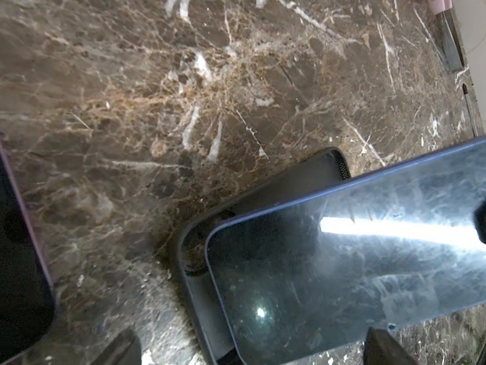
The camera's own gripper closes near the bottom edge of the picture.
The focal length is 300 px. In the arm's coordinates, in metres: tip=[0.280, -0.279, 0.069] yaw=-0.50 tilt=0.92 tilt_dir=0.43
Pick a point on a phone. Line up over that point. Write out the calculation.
Phone: pixel (363, 262)
Where the gripper would land: (170, 319)
Error right in the image ~ 0.062 m
Error up in the image ~ 0.024 m
Image right, in the arm's axes = (cos(yaw), sin(yaw)) = (cos(-0.50), sin(-0.50)) = (0.878, -0.479)
Image up, in the arm's axes = (-sin(yaw), cos(yaw)) = (0.479, 0.878)
Move = error right * image right + error up * image up = 0.062 * (0.878, -0.479) + 0.024 * (0.479, 0.878) = (0.066, -0.009) m
Goal = tip + move = (0.280, -0.279) + (0.066, -0.009) = (0.346, -0.288) m
Distance to move = sqrt(0.066**2 + (-0.009)**2) = 0.067 m
Lined up already (within 0.02 m)? 0.067 >= 0.02, so no
